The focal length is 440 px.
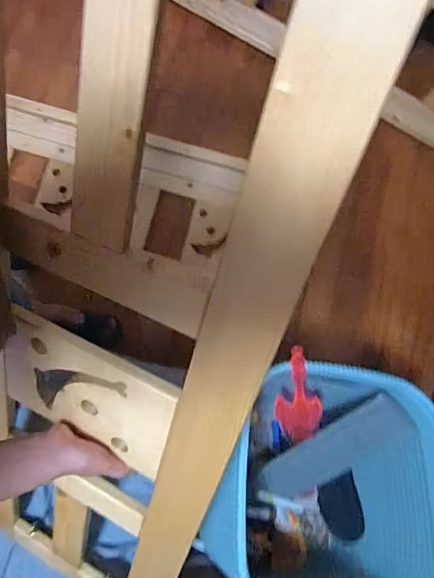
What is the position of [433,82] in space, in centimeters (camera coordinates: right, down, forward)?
(62.3, -62.1, 130.1)

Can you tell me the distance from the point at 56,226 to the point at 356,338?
115.3 cm

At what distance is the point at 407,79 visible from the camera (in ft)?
4.33

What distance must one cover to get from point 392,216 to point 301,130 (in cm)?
125.8

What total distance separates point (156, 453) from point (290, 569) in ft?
1.93

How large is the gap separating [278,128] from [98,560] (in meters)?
0.87

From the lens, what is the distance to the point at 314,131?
11.34 inches

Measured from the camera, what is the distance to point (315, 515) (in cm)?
102.7

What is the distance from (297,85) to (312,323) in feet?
3.96

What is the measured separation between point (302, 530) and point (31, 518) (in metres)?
0.56

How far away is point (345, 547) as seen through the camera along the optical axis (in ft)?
3.17

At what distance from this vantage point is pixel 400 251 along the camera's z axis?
1427 mm

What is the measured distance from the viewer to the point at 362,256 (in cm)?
146.2

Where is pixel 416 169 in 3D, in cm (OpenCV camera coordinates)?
(60.4, -38.9, 139.9)

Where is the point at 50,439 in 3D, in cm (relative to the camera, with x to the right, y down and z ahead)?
(-19.9, 17.0, 51.7)

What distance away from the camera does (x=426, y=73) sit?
1.30m

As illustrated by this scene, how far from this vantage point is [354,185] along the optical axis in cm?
147.4

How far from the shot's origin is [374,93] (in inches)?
10.45
